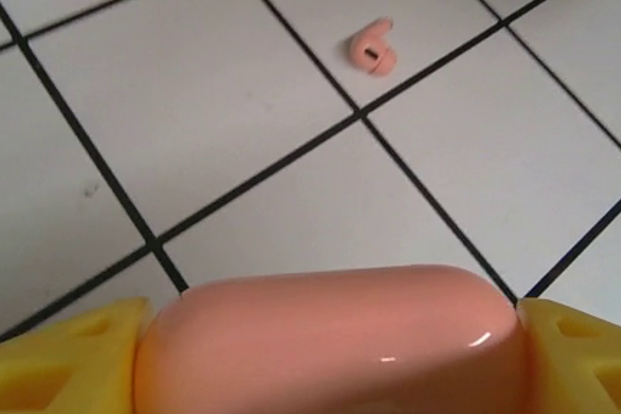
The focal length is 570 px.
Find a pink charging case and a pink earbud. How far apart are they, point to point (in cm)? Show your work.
Pink charging case: pixel (335, 352), depth ≈ 7.6 cm
Pink earbud: pixel (373, 46), depth ≈ 24.6 cm
Gap in the image plane ≈ 6.8 cm
Depth gap = 24.6 - 7.6 = 17.0 cm
Straight-line distance = sqrt(gap in the image plane^2 + depth gap^2) = sqrt(6.8^2 + 17.0^2) = 18.3 cm
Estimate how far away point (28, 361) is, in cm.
7.0
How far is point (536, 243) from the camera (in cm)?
23.5
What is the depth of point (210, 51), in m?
0.242
